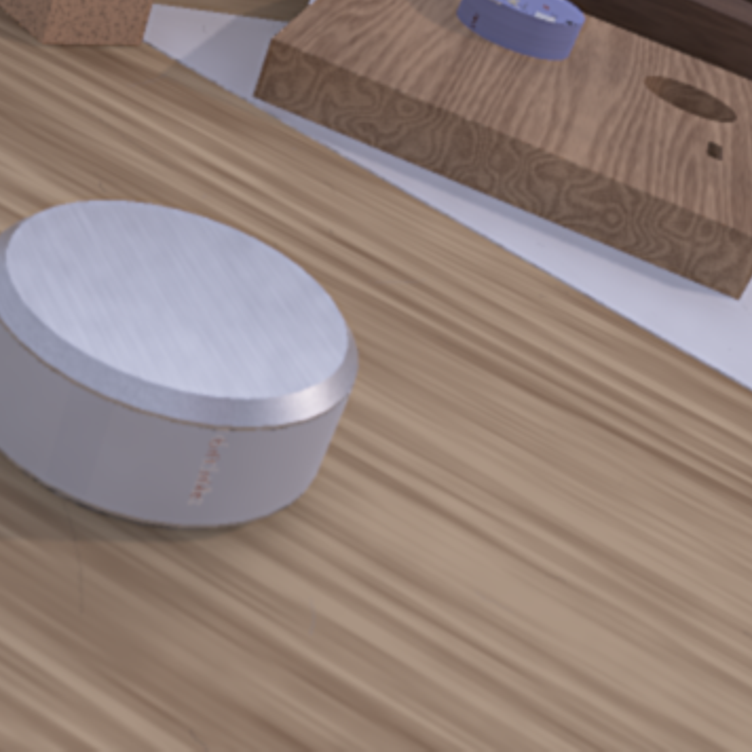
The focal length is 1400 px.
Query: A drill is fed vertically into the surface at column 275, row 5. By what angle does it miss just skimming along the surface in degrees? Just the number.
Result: 0
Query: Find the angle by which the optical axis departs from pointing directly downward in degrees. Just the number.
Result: 61
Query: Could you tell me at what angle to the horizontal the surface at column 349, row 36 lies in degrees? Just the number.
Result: 0
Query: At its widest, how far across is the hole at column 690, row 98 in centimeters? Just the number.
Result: 4.2
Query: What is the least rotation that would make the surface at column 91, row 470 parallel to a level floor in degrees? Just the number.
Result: 90
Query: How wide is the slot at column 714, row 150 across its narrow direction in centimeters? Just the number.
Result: 0.6
